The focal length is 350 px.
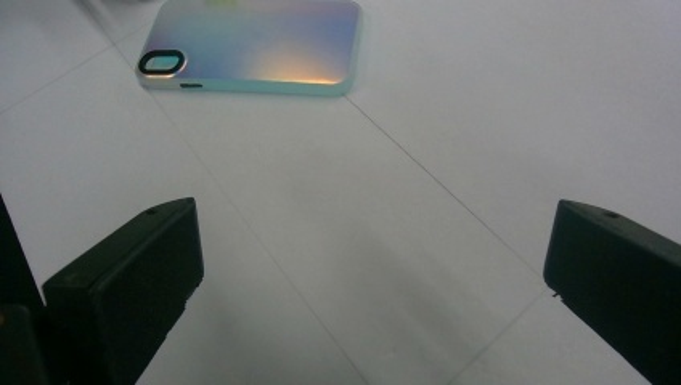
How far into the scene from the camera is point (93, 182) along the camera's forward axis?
0.686ft

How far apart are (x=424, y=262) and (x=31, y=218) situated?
226mm

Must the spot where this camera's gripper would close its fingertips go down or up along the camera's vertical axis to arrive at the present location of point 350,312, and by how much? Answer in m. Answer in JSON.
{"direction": "down", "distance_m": 0.048}

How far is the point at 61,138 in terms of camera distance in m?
0.225

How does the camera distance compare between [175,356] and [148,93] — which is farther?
[148,93]

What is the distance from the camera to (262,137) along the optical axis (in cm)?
20.8

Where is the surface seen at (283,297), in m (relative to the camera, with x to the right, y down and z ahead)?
(-0.027, 0.051, 0.170)

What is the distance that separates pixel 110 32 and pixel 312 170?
0.662 feet

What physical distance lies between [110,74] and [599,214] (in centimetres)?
28.9

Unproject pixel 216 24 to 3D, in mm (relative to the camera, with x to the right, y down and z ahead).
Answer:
(-85, -116, 238)

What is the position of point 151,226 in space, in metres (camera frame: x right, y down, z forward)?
(-0.041, 0.007, 0.075)

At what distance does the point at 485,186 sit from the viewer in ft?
0.591

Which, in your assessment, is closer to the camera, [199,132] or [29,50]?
[199,132]

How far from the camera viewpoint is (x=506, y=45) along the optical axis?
21.5 centimetres

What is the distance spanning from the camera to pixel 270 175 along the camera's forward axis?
7.75 inches

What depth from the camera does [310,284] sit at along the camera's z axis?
0.560 ft

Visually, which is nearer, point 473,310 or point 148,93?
point 473,310

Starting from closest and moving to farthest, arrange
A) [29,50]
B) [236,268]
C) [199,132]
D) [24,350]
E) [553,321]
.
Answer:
[24,350]
[553,321]
[236,268]
[199,132]
[29,50]

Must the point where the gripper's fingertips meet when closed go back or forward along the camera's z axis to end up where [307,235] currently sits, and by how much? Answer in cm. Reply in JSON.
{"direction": "forward", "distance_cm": 6.9}

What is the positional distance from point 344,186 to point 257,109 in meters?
0.077

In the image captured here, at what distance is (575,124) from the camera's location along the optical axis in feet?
0.618

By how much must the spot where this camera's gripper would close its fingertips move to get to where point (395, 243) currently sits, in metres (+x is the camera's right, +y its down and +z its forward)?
(0.019, 0.017, 0.062)

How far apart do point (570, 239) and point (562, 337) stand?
0.306 feet

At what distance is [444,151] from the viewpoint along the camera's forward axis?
0.626 feet

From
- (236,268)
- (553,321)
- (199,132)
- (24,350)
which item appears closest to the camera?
(24,350)

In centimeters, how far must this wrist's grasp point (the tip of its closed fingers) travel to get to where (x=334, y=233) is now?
6.9

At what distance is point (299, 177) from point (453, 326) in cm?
10.8
